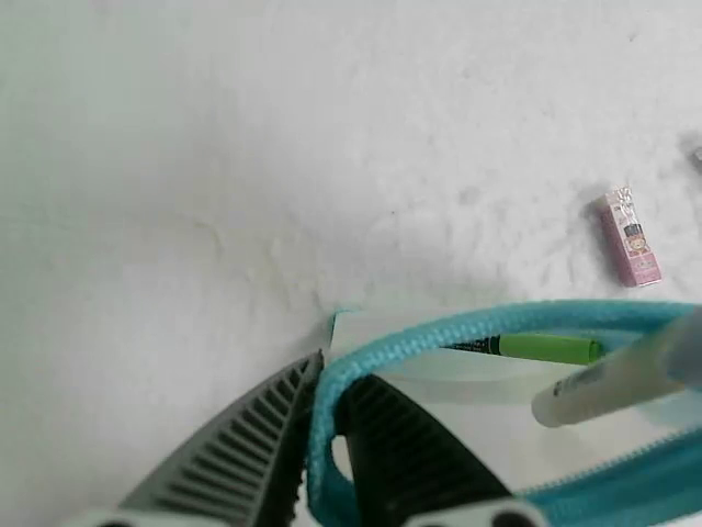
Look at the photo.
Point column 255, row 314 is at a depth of 29.1 centimeters.
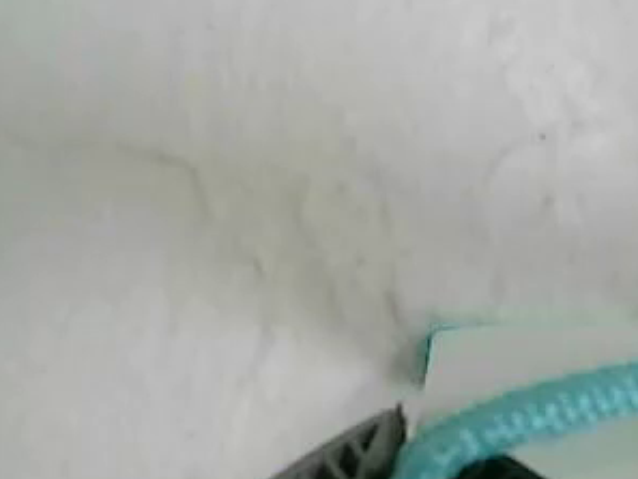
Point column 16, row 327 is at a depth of 30.8 centimeters.
